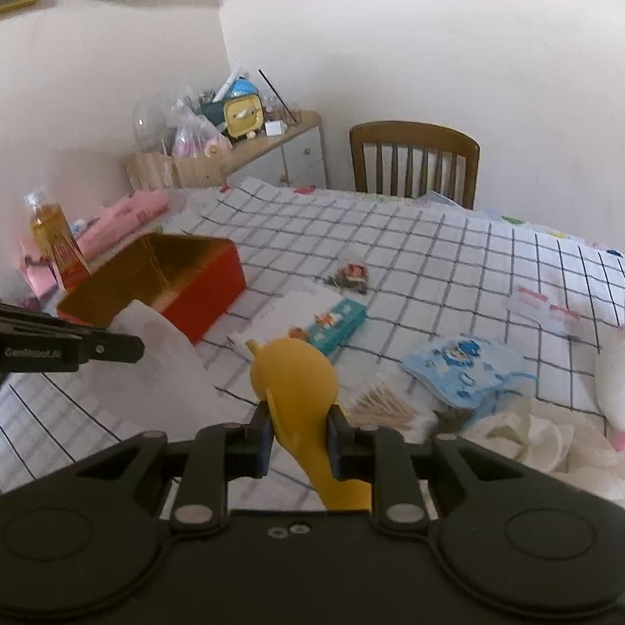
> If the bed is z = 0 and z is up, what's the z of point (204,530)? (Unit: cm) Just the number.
19.3
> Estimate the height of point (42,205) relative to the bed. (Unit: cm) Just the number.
15.0
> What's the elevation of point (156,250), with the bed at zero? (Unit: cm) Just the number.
3.1
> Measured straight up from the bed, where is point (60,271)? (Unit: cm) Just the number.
3.6
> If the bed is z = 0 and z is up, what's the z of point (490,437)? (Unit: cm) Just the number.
3.4
